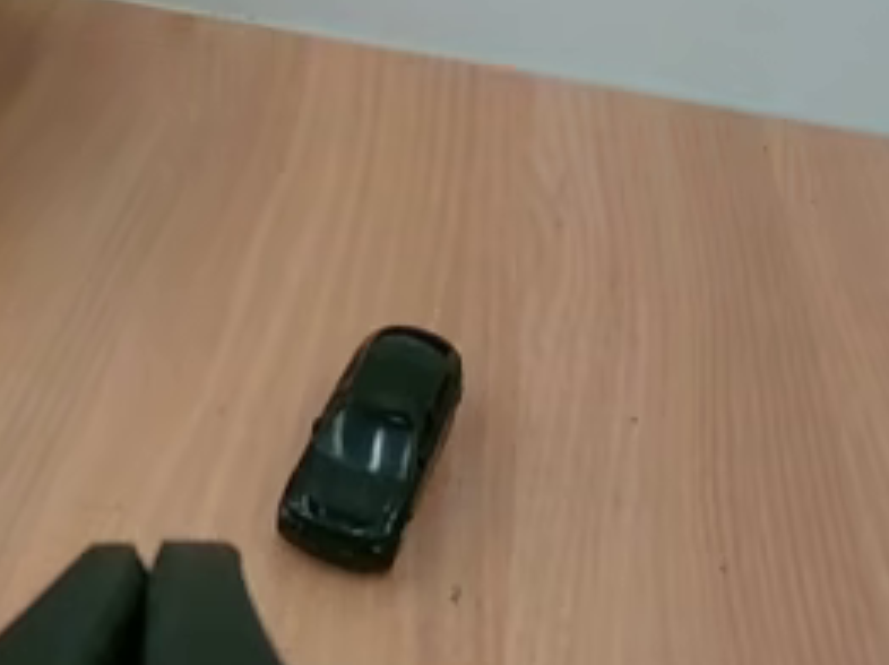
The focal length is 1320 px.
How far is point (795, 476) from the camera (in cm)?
32.3
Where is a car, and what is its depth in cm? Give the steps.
Position in the image: (378, 439)
Edge pixels: (317, 421), (429, 468)
Apparent size = sqrt((429 - 317)**2 + (468 - 421)**2) = 121 px
Physical size ~ 2.7 cm
Depth = focal length * physical size / apparent size = 1320 * 2.7 / 121 = 29.5 cm
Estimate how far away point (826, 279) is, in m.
0.396
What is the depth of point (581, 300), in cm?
37.3
